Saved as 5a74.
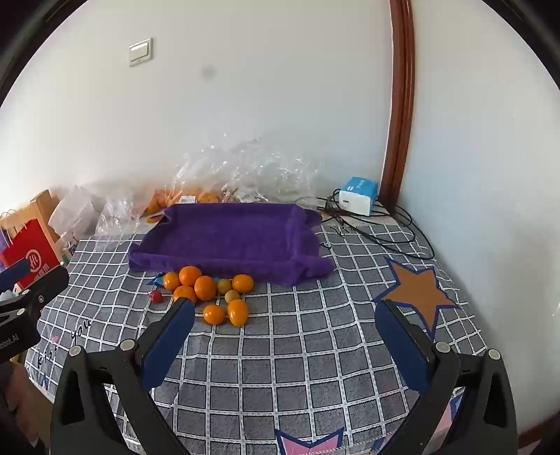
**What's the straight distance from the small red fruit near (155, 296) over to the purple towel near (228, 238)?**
As the crow flies, the small red fruit near (155, 296) to the purple towel near (228, 238) is 7.9in.

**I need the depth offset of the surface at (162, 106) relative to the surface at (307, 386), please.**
The distance from the camera to the surface at (162, 106) exceeds that to the surface at (307, 386) by 10.3in.

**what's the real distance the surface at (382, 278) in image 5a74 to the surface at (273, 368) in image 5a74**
Measured in 3D, the distance from the surface at (382, 278) in image 5a74 to the surface at (273, 368) in image 5a74 is 9.8in.

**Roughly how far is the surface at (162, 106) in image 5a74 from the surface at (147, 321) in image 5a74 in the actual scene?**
A straight line from the surface at (162, 106) in image 5a74 to the surface at (147, 321) in image 5a74 would be 23.3in long.

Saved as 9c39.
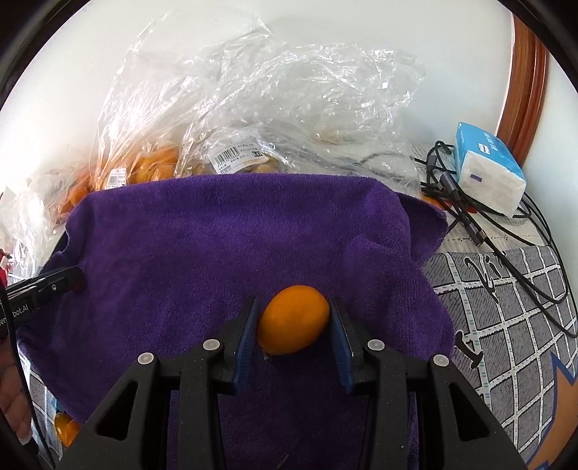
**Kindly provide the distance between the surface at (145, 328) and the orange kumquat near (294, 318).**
The surface at (145, 328) and the orange kumquat near (294, 318) sit about 4.3in from each other.

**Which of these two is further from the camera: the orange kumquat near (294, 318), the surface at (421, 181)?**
In this photo, of the orange kumquat near (294, 318) and the surface at (421, 181), the more distant one is the surface at (421, 181).

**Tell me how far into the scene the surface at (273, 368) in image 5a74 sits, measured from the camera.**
The scene depth at the surface at (273, 368) in image 5a74 is 9.5in.

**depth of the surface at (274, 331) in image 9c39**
The scene depth at the surface at (274, 331) in image 9c39 is 3.9in.

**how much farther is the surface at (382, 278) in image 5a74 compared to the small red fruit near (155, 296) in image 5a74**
Relative to the camera, the surface at (382, 278) in image 5a74 is deeper than the small red fruit near (155, 296) in image 5a74 by 2.2in.

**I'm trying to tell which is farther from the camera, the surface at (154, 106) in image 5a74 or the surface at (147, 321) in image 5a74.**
For the surface at (154, 106) in image 5a74 versus the surface at (147, 321) in image 5a74, the deeper object is the surface at (154, 106) in image 5a74.

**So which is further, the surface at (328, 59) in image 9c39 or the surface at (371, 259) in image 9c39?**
Between the surface at (328, 59) in image 9c39 and the surface at (371, 259) in image 9c39, the more distant from the lens is the surface at (328, 59) in image 9c39.

